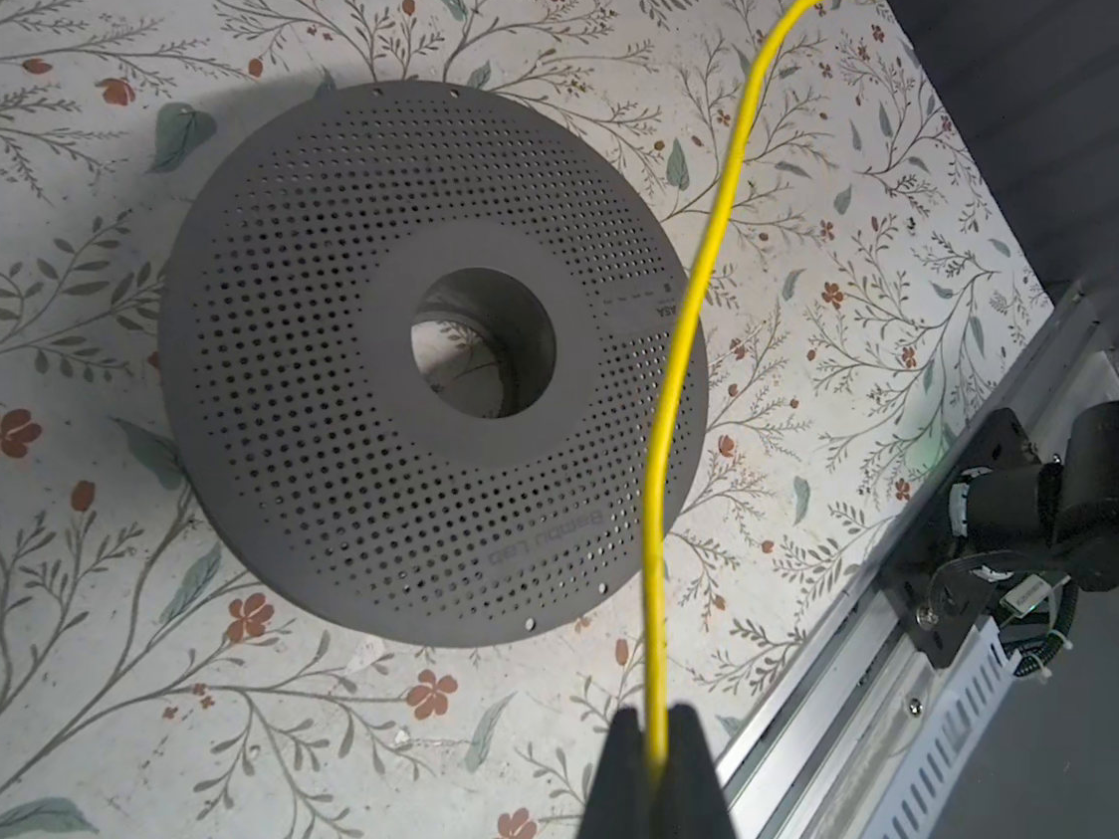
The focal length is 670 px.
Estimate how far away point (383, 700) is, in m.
0.26
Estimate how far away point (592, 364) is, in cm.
26.9
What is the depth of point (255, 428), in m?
0.20
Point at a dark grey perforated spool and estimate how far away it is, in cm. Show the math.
Position in the image: (314, 384)
Edges: (367, 632), (457, 85)
Apparent size = √((457 - 367)² + (632 - 85)²) = 554 px
Actual size ≈ 19.1 cm
Depth = focal length · actual size / apparent size = 670 · 19.1 / 554 = 23.1 cm
